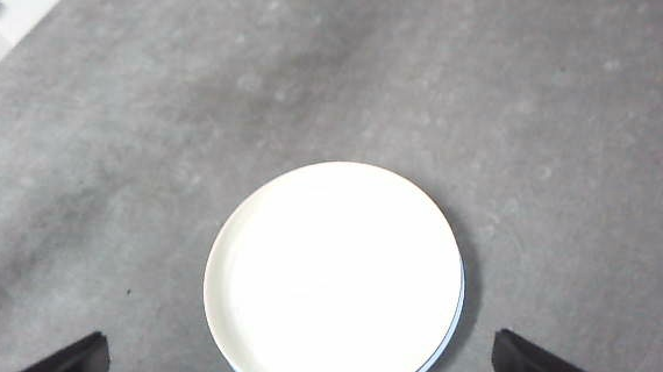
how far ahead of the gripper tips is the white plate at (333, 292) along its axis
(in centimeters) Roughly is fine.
28
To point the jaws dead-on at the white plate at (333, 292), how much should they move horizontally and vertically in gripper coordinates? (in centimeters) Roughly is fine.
right: 3; down: 14
